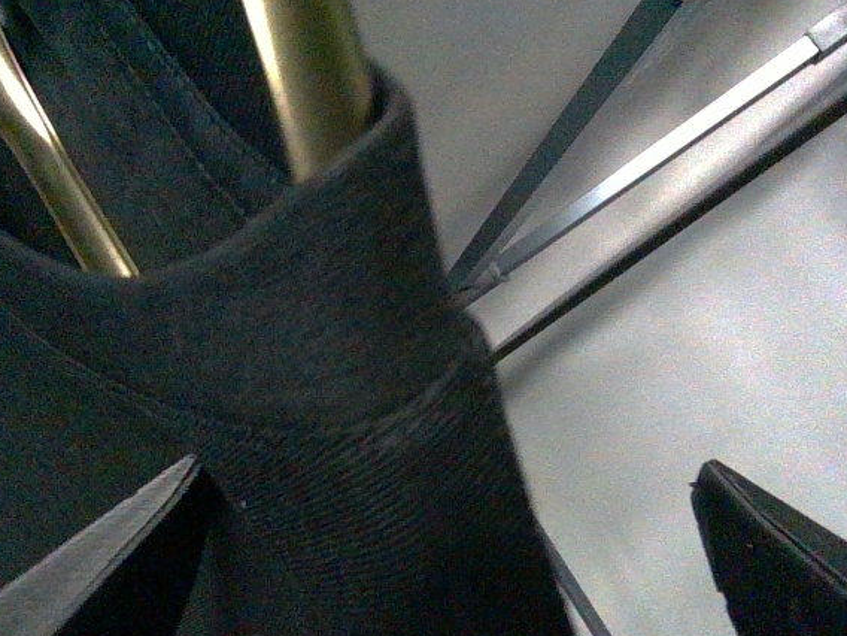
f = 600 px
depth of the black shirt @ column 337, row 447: 0.07 metres
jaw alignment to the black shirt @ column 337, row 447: left by 0.02 metres, up by 0.03 metres
